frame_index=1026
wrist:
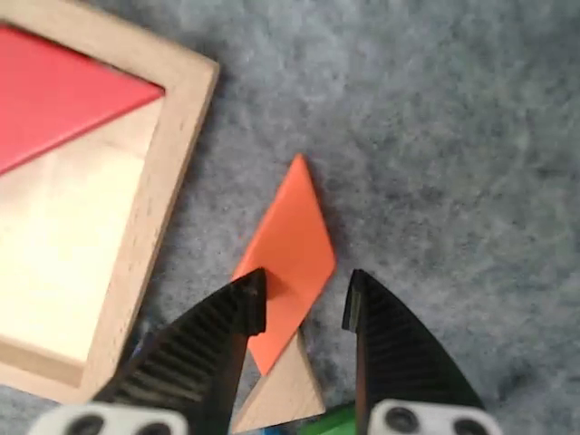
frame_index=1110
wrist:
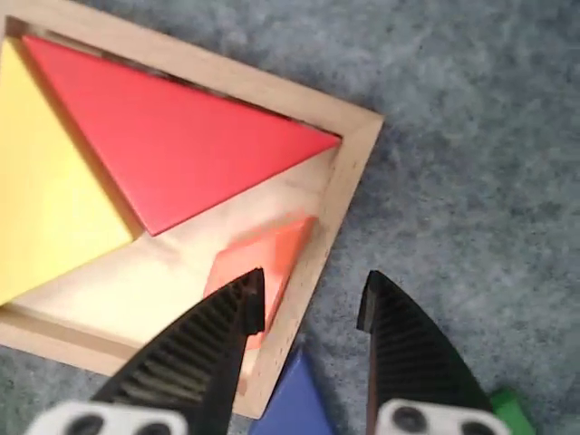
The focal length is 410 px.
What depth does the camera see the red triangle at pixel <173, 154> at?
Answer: Roughly 12.5 centimeters from the viewpoint.
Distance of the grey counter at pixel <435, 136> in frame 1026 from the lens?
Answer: Depth: 10.8 centimeters.
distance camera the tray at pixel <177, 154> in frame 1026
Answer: It's 10.2 centimeters away.
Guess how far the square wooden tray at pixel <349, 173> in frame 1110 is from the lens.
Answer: Depth: 12.6 centimeters.
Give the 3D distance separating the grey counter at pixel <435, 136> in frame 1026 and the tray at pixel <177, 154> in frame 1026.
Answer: Around 6.7 centimeters.
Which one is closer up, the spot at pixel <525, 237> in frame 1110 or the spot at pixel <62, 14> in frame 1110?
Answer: The spot at pixel <62, 14> in frame 1110 is closest.
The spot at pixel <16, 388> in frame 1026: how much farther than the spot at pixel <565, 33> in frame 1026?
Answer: The gap is 3.7 centimeters.
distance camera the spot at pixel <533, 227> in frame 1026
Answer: 11.7 centimeters, roughly.
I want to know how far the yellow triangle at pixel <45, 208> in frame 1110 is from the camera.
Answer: Roughly 13.2 centimeters.
